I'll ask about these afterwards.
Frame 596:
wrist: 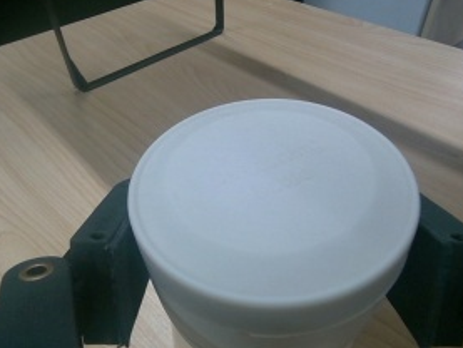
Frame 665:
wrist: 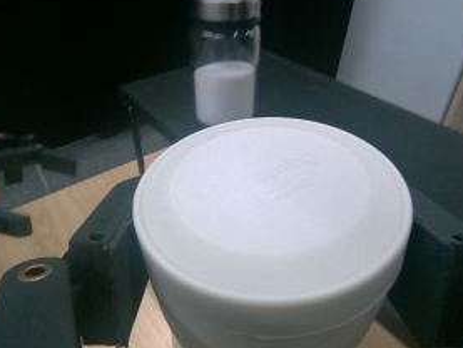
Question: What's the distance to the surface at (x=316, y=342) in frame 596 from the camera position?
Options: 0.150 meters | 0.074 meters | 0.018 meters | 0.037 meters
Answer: 0.074 meters

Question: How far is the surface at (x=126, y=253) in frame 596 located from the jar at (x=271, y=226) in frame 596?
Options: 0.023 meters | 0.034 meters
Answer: 0.034 meters

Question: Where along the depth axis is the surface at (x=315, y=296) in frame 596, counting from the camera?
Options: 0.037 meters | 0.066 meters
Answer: 0.066 meters

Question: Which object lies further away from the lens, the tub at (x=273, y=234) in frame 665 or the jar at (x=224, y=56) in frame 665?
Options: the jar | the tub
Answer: the jar

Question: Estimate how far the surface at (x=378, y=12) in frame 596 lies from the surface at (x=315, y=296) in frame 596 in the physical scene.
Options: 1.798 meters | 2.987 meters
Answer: 1.798 meters

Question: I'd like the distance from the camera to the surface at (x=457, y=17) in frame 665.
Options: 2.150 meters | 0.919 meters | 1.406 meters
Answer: 1.406 meters

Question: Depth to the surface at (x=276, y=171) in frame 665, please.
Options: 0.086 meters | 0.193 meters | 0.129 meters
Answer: 0.086 meters

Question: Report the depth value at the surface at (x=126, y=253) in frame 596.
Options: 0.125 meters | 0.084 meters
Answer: 0.084 meters

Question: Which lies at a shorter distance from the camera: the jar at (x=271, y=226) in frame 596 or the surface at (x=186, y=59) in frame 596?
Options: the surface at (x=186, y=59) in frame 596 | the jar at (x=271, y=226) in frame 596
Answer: the jar at (x=271, y=226) in frame 596

